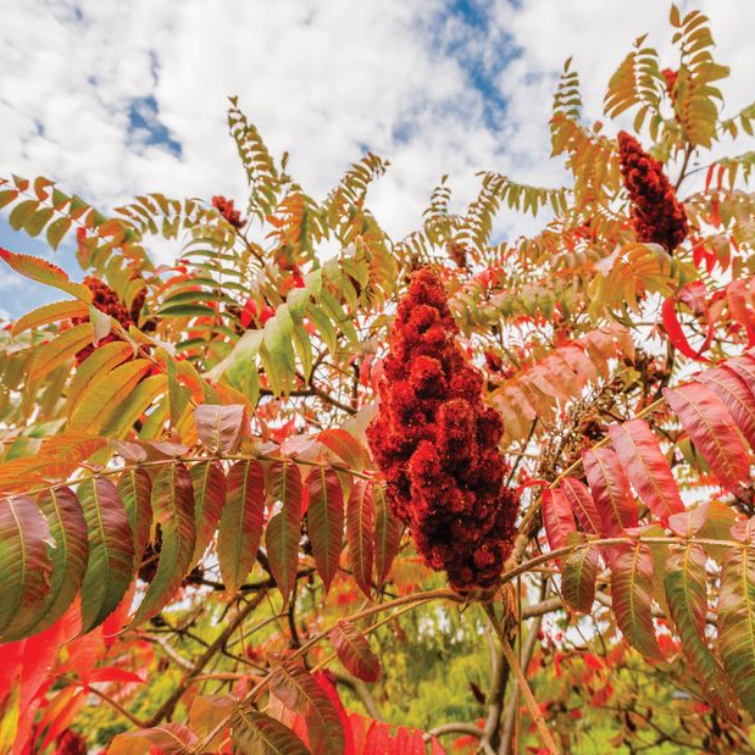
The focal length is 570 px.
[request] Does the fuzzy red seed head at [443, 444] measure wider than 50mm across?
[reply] yes
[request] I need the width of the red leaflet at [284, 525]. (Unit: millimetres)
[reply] roughly 18mm
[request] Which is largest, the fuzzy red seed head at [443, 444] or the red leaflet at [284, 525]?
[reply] the fuzzy red seed head
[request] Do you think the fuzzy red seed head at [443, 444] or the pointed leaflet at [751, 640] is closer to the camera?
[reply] the pointed leaflet
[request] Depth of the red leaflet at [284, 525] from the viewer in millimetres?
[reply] roughly 309mm
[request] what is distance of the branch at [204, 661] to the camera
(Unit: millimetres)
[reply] roughly 529mm
